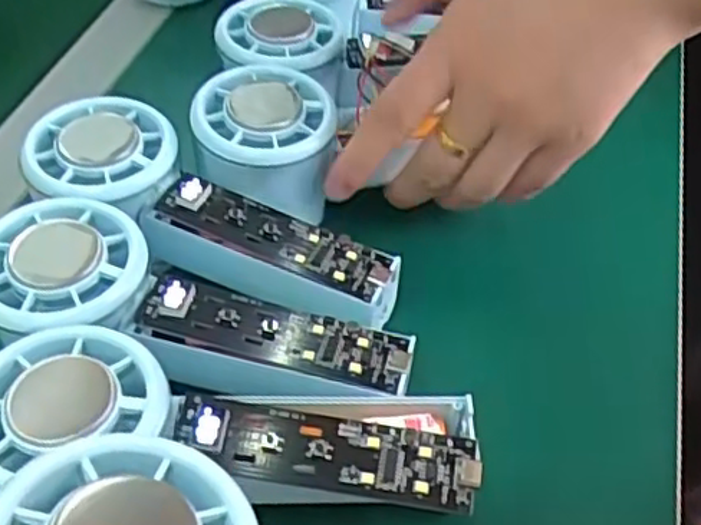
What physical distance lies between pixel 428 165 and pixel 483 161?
22mm

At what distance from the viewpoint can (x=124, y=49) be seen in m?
0.511

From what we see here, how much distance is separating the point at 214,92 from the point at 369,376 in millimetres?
137

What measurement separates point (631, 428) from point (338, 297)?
0.895 ft

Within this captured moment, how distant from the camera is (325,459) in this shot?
249 mm

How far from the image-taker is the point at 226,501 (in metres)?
0.188

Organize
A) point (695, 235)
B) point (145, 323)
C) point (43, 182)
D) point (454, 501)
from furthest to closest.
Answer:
point (695, 235)
point (43, 182)
point (145, 323)
point (454, 501)

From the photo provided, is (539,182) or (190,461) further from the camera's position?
(539,182)

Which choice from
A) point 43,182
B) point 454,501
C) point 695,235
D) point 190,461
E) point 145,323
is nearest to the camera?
point 190,461

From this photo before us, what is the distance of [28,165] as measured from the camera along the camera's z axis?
12.39 inches

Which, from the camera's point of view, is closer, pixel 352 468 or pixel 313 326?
pixel 352 468

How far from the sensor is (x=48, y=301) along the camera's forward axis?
0.902 ft

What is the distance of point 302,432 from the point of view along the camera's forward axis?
0.255 metres

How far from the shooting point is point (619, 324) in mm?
446

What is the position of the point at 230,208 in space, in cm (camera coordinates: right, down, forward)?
(-4.6, -2.1, 31.8)

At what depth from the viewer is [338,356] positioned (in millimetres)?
279

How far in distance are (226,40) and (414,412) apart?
0.188m

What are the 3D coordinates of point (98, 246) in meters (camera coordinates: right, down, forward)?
(-0.086, -0.006, 0.285)

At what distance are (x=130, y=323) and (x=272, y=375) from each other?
5.2 centimetres

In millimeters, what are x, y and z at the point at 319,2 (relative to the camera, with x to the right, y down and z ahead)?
(-14, -122, 385)

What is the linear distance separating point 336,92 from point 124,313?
0.140 m

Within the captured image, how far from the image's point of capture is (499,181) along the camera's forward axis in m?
0.326
